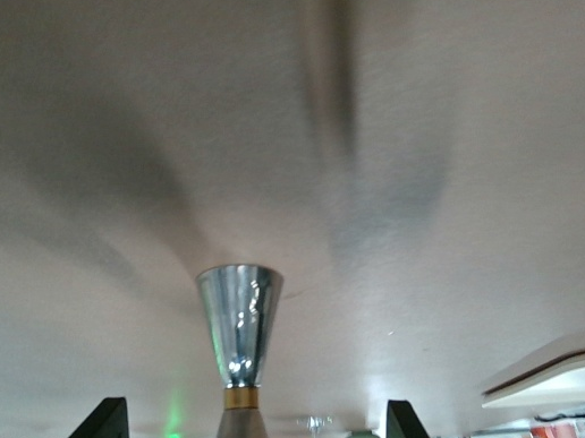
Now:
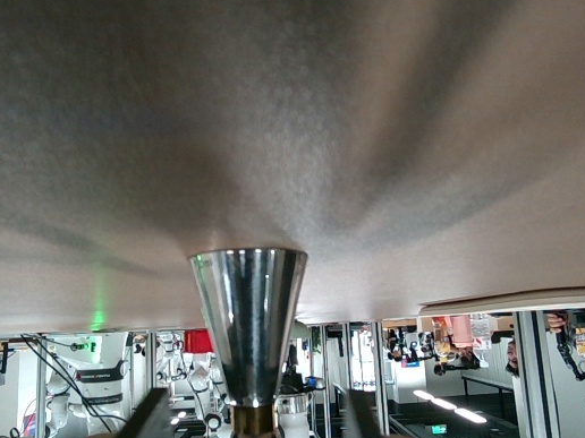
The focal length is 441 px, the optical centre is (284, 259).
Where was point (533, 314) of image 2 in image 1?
out of view
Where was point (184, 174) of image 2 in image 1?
[158, 186]
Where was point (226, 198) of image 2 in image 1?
[190, 207]
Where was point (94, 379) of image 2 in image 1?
out of view
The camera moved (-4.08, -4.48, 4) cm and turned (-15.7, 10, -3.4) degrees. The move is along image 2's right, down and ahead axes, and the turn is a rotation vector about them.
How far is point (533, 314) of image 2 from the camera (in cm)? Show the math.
Same point in image 1: out of view, so can't triangulate
Depth by eye ≈ 80.2 cm
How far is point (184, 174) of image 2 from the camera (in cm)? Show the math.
Same point in image 1: (158, 186)
Lens distortion: small
Without the rotation = (158, 186) rotated by (15.7, -10, 3.4) degrees = (61, 30)
Parallax in y = 30 - 174 = -144 px
Pixels from centre = 30 - 259 = -229 px
Depth = (focal length · move down - pixels from centre · move ahead) / parallax = (441 · (-4.48) - (-229) · 4) / (-144) = (-1975.68 - (-916)) / (-144) = -1059.68 / (-144) = 7.4 cm
